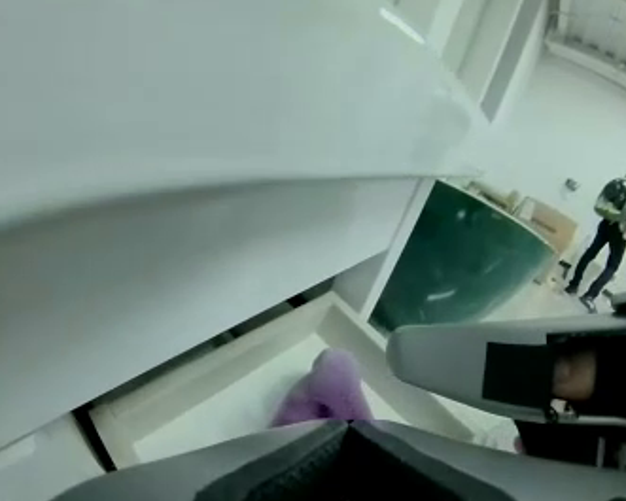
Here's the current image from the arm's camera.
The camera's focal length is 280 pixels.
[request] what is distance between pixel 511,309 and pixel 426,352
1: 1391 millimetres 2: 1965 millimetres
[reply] 2
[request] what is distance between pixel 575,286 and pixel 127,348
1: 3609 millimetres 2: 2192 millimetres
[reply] 1
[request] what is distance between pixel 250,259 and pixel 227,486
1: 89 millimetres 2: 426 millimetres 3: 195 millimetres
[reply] 1
